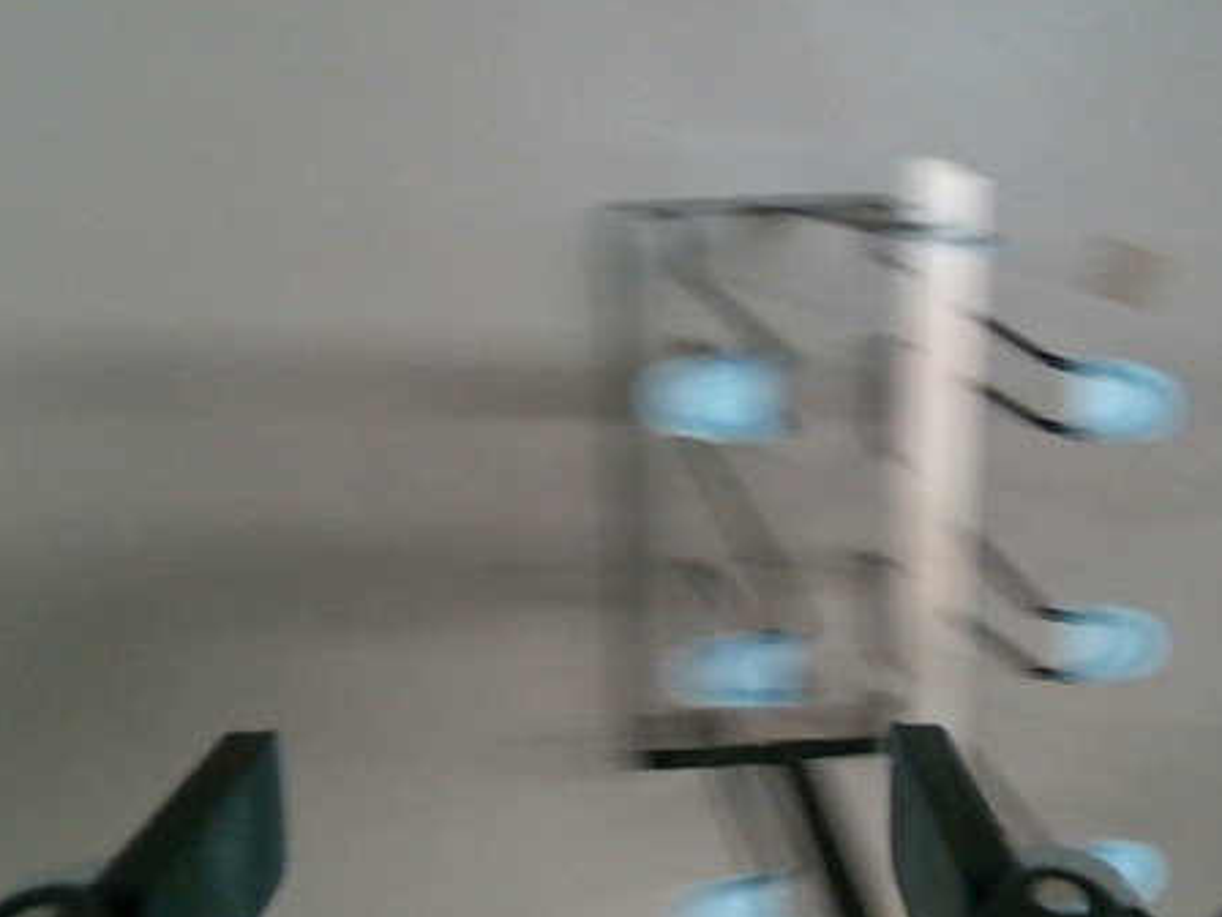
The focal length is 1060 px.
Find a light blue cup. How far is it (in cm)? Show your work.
Pixel: (718, 394)
Edge pixels: (710, 356), (710, 440)
Size in the image = 440 - 356 = 84 px
Actual size ≈ 2.1 cm
Distance from the camera = focal length · actual size / size in the image = 1060 · 2.1 / 84 = 26.5 cm
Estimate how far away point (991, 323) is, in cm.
41.9
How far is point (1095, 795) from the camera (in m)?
0.46
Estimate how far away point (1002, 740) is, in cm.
45.1
